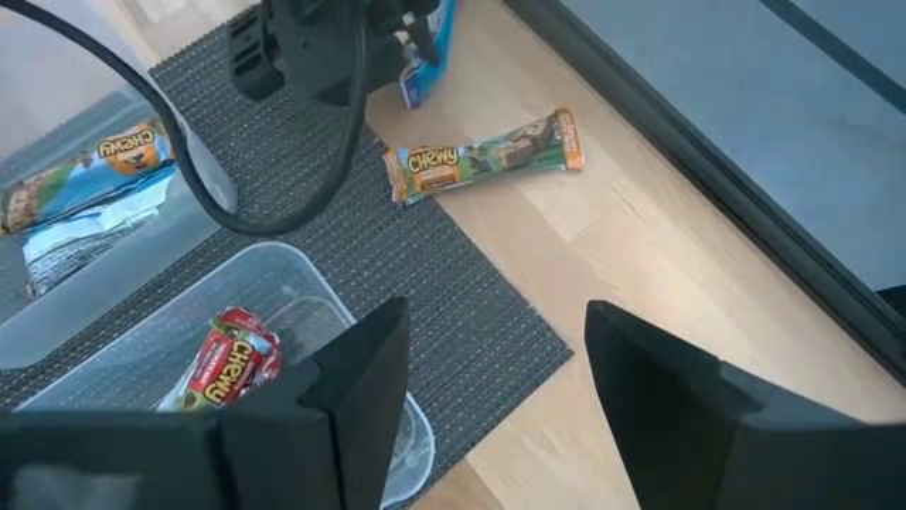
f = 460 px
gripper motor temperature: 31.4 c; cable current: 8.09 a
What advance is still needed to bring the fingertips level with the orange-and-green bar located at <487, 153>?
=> 216 mm
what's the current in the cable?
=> 8.09 a
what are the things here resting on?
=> they're on a light wood surface partly covered by a dark grey woven mat.
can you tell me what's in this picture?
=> a black gripper is held over a table with chewy snack bars on it, some in clear plastic containers and one lying out on its own, with another black device and a cable near the top.
